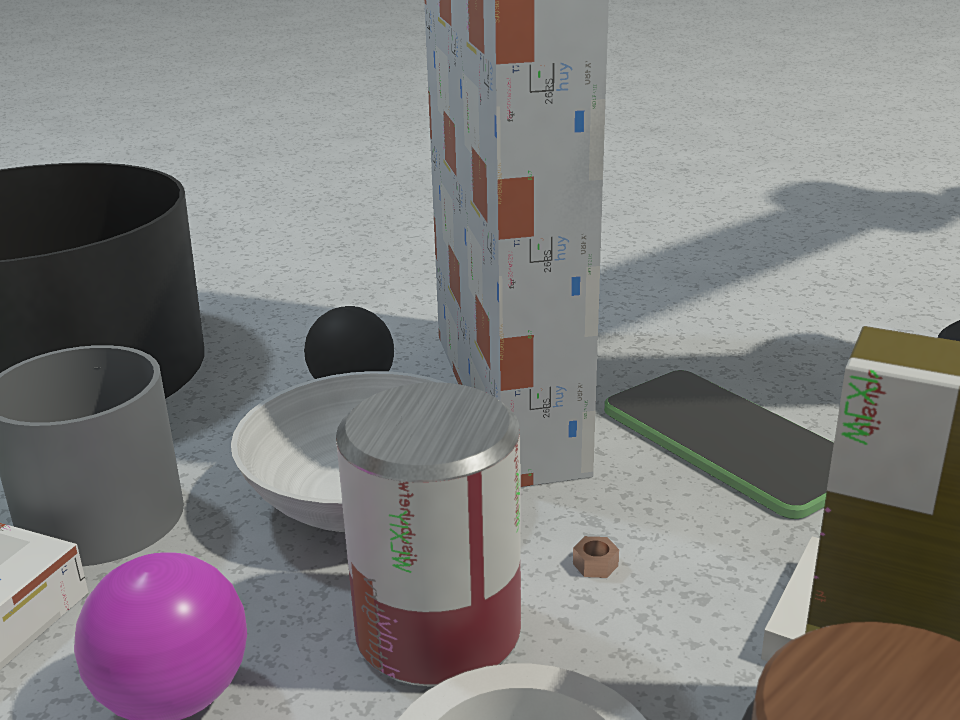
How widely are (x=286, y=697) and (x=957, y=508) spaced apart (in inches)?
10.69

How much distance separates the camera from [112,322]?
62.3 cm

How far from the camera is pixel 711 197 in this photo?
101.4 cm

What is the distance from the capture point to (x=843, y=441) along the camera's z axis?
0.34 meters

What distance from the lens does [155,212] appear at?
0.74 m

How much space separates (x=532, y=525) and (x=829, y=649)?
0.25 meters

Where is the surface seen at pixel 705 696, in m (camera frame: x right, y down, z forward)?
(0.093, 0.139, 0.433)

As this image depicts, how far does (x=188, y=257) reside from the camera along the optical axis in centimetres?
68.4

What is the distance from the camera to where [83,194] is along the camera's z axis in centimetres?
75.9

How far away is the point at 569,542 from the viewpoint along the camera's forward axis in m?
0.53

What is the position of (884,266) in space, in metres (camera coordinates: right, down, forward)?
(0.327, -0.076, 0.847)

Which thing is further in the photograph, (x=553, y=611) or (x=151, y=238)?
(x=151, y=238)

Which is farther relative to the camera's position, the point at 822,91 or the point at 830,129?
the point at 822,91

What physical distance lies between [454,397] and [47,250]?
465 mm

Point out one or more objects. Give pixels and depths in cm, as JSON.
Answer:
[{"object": "phone", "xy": [730, 440], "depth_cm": 59.7}, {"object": "ball", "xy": [160, 637], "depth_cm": 39.2}]

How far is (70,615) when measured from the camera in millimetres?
487

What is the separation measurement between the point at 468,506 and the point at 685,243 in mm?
558

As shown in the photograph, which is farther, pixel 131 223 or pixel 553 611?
pixel 131 223
